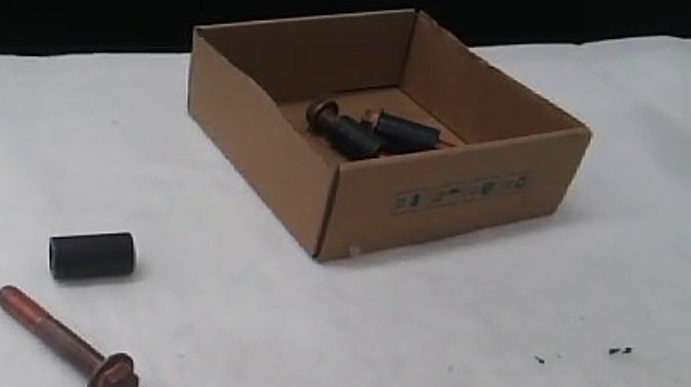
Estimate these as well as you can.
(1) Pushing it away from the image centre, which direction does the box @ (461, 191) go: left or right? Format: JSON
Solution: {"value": "right"}
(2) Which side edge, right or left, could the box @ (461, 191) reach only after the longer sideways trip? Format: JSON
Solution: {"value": "left"}
